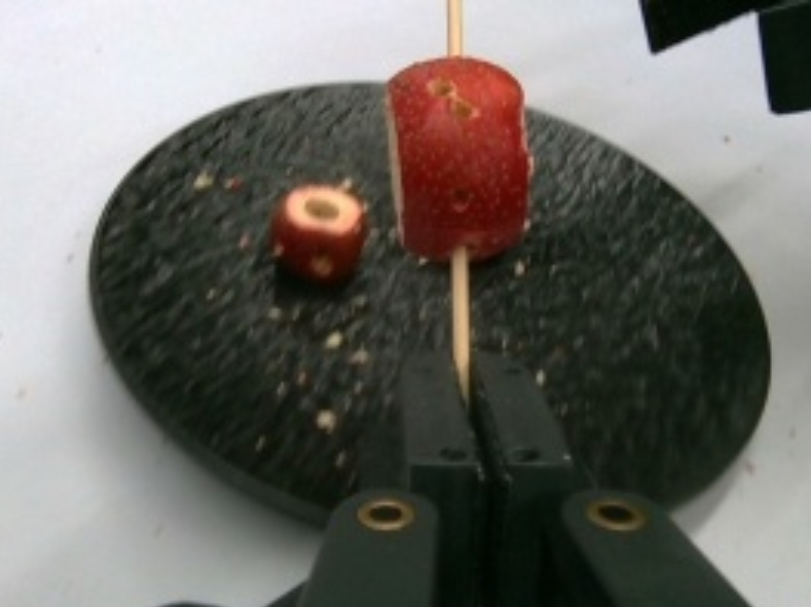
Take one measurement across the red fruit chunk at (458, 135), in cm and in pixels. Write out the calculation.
True size ≈ 2.5 cm
Endpoints: (452, 60), (469, 253)
Size in the image = √((469 − 452)² + (253 − 60)²) = 194 px
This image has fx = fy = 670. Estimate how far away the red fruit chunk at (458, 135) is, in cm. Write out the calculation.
Depth = focal length × true size / size in the image = 670 × 2.5 / 194 = 8.6 cm
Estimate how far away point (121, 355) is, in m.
0.166
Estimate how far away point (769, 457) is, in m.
0.203
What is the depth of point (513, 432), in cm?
7.6
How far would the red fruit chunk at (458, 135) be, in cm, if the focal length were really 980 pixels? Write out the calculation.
Depth = focal length × true size / size in the image = 980 × 2.5 / 194 = 12.6 cm
